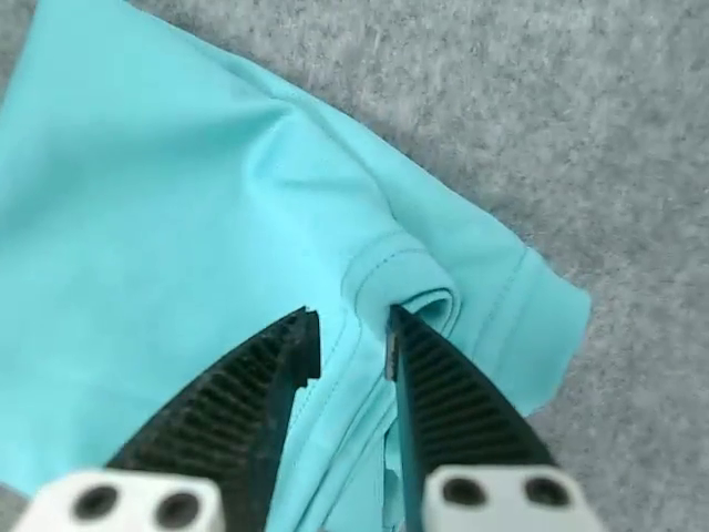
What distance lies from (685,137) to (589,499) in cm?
14.6

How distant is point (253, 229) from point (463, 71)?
8.5 centimetres

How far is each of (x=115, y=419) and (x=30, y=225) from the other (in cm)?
6.9

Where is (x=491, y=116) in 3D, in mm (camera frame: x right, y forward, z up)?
(48, 168, 48)

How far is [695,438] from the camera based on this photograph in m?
0.202

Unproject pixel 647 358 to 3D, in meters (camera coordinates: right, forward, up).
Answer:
(0.114, 0.193, -0.038)

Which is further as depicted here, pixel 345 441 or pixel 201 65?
pixel 345 441

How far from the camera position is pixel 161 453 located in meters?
0.084

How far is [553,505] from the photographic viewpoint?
73 millimetres

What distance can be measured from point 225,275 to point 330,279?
3.5cm

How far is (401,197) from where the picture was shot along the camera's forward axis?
15.9cm

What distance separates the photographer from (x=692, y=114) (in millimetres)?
171

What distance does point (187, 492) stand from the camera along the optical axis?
7.3 centimetres

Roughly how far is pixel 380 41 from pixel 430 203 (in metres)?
0.054

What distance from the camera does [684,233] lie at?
0.181 meters

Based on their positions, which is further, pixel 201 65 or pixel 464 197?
pixel 464 197

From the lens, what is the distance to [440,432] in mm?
90

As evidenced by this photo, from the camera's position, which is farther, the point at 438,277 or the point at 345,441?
the point at 345,441

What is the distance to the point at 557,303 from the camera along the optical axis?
163 millimetres

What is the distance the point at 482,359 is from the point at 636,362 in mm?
72

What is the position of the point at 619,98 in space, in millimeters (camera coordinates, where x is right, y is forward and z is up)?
(90, 169, 54)
